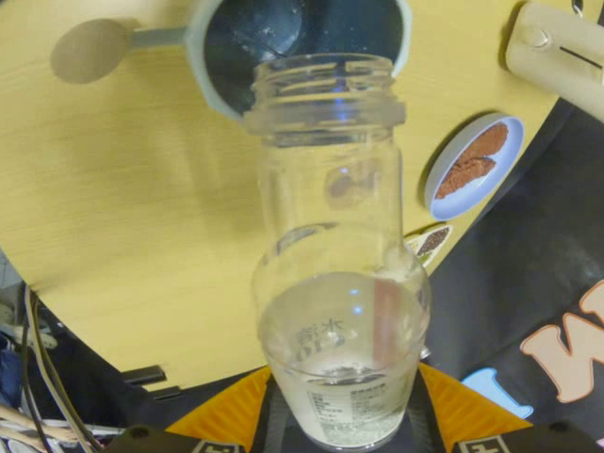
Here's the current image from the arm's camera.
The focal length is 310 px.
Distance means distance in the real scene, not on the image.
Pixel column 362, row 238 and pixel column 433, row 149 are 33.8 centimetres apart.
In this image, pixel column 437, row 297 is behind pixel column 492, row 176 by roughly 41.2 centimetres.
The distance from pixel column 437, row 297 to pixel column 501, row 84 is 75.6 centimetres.
